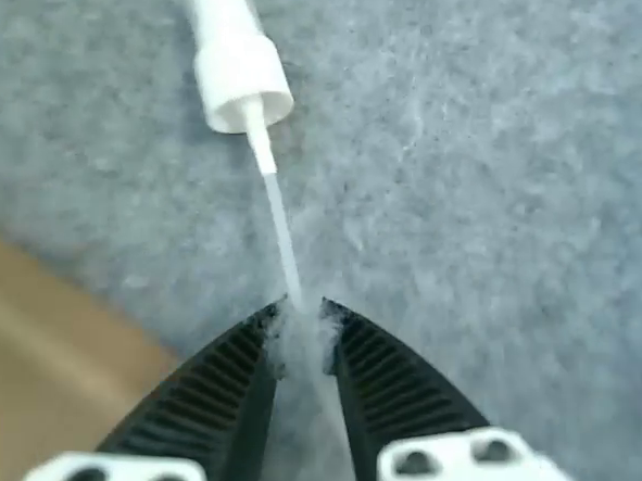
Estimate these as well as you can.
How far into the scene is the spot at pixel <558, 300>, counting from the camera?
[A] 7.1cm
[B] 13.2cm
B

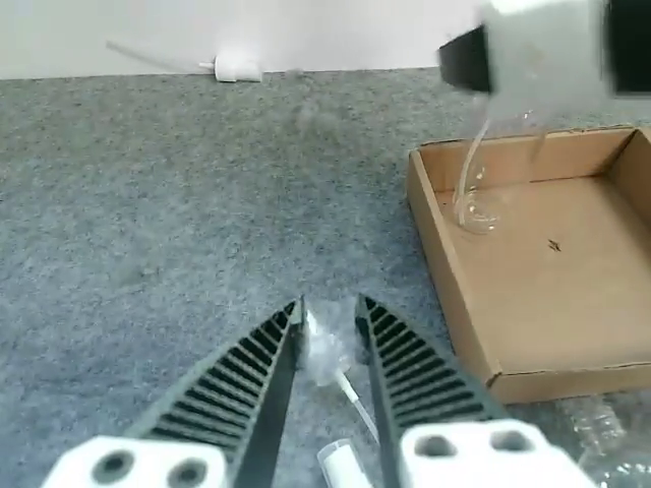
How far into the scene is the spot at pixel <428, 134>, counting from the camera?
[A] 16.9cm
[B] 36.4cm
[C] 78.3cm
B

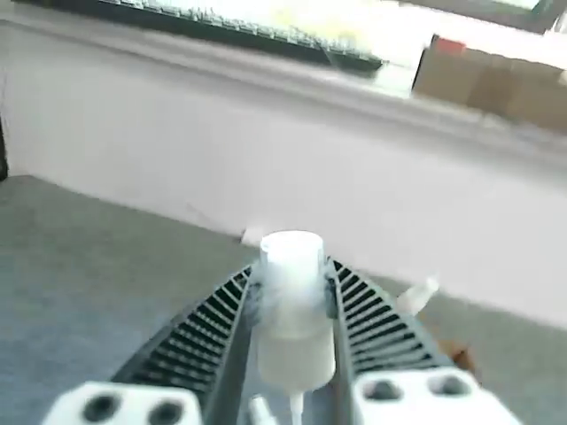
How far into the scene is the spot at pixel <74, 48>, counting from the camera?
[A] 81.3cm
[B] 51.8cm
B

